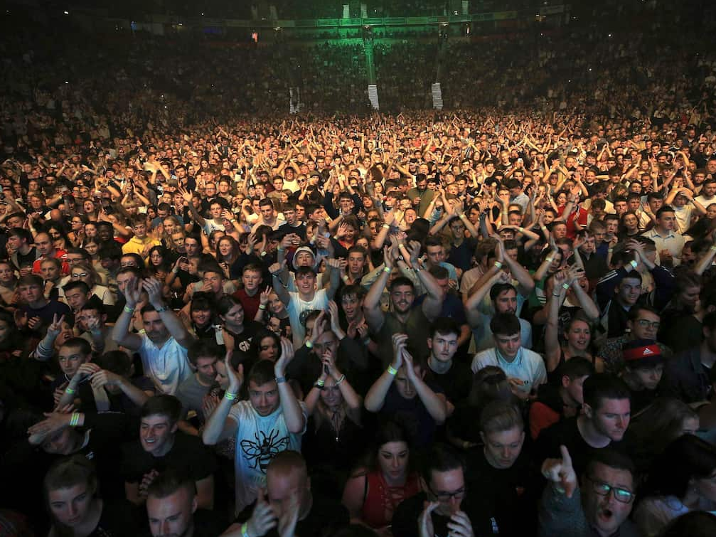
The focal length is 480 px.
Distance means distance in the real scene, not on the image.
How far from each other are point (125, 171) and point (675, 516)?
43.7 feet

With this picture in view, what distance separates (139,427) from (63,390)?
31.8 inches

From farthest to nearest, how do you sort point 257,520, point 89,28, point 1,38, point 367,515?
point 89,28 > point 1,38 > point 367,515 > point 257,520

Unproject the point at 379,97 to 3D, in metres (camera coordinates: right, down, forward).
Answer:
(1.51, -11.89, 32.79)

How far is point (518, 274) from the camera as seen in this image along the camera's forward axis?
4.85 meters

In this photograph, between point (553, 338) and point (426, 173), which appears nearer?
point (553, 338)

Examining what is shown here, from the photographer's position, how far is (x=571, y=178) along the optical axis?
10.4 m

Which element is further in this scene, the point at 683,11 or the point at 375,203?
the point at 683,11

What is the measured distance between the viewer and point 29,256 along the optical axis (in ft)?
23.4

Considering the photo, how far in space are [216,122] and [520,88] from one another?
18250 millimetres

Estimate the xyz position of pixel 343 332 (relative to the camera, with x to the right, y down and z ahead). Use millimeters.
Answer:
(-130, 613, 4635)

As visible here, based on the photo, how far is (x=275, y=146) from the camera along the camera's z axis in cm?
1750

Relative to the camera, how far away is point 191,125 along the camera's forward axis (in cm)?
2441

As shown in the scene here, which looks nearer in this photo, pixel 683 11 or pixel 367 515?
pixel 367 515

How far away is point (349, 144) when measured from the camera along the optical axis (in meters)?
17.8

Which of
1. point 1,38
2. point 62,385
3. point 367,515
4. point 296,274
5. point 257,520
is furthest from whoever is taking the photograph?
point 1,38

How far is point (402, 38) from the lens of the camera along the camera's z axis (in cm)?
3689

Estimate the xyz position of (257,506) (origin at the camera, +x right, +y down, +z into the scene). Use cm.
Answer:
(-44, 105, 216)

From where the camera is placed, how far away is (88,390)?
383 cm

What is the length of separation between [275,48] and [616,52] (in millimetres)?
23396

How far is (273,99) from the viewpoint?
3096 centimetres

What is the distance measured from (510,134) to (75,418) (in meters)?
17.1

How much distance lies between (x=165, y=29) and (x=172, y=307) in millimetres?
34328
